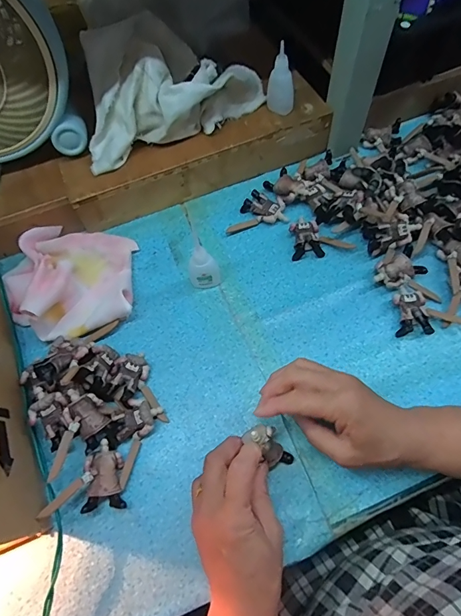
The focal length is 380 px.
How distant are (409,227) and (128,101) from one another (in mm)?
355

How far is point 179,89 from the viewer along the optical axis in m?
0.42

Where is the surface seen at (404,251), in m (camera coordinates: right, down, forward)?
(0.202, -0.066, 0.440)

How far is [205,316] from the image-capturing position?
43.9cm

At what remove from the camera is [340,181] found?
501 millimetres

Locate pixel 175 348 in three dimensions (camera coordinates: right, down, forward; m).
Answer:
(-0.061, 0.045, 0.425)

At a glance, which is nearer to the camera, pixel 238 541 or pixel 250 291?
pixel 238 541

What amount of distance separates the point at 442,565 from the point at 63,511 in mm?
314

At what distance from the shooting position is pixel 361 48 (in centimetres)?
41.2

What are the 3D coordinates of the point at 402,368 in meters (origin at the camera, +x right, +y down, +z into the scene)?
(0.182, 0.063, 0.401)

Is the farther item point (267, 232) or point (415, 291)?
point (267, 232)

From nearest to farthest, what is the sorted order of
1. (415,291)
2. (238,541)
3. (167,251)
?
(238,541) → (415,291) → (167,251)

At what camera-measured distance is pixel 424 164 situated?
516mm

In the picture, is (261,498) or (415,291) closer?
(261,498)

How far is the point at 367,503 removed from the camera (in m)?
0.35

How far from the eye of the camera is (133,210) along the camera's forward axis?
1.643 ft

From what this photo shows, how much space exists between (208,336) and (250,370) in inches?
2.36

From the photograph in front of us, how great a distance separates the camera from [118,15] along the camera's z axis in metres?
0.46

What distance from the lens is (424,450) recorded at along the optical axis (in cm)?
30.4

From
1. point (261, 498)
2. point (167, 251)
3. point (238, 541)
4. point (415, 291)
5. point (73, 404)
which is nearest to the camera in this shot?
point (238, 541)

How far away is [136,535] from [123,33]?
0.53 metres

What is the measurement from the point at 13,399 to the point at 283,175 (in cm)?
41.1

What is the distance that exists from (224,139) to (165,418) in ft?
1.13
